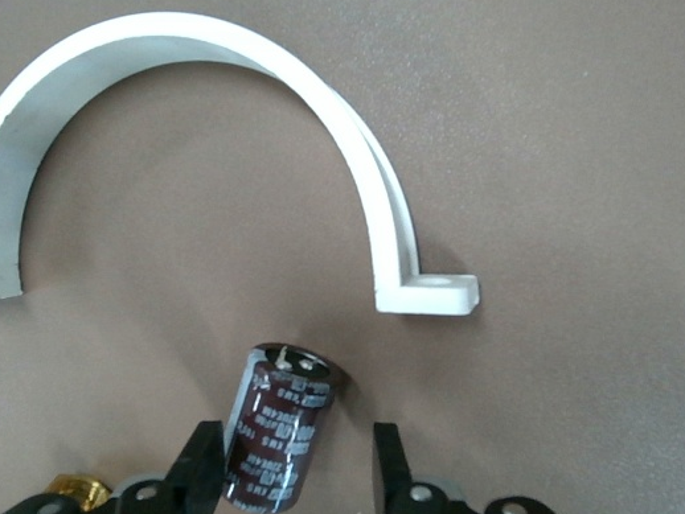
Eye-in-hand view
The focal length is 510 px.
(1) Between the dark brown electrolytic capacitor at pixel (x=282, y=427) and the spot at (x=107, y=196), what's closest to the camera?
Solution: dark brown electrolytic capacitor at pixel (x=282, y=427)
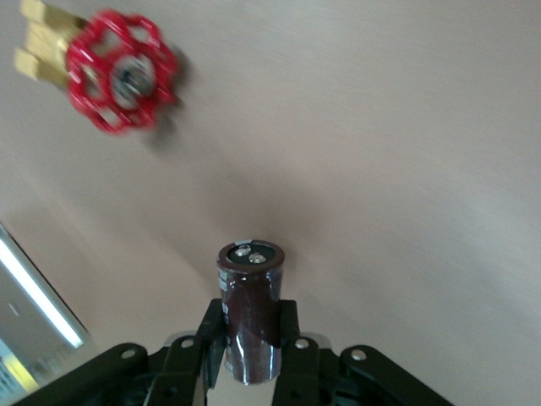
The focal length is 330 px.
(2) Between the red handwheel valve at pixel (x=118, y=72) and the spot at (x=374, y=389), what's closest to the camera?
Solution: spot at (x=374, y=389)
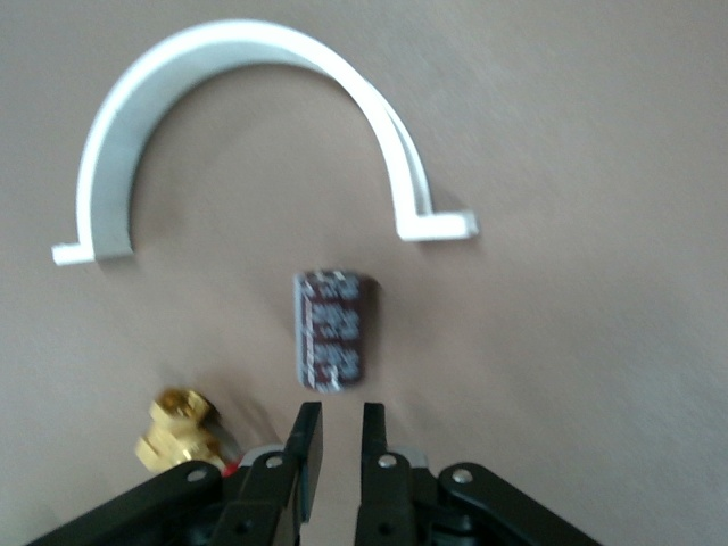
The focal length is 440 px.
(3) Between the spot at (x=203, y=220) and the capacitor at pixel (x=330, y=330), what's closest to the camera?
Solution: capacitor at pixel (x=330, y=330)
